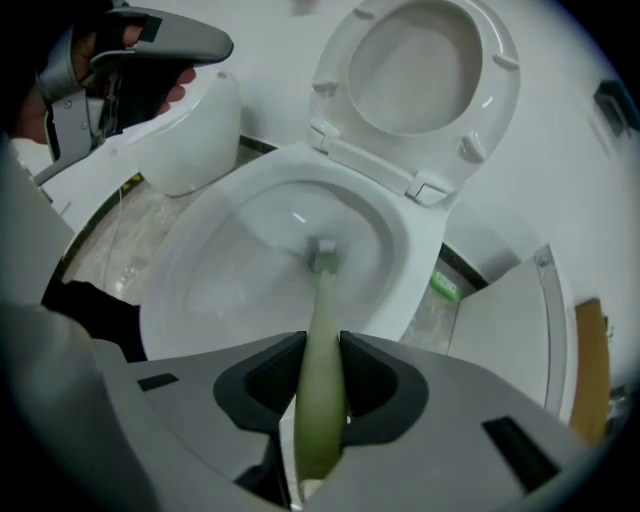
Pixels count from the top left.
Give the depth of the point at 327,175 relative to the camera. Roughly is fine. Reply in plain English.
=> The camera depth at the point at 327,175 is 29 centimeters.
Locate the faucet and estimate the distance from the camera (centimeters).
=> I can't answer that: there isn't a faucet in the photo.
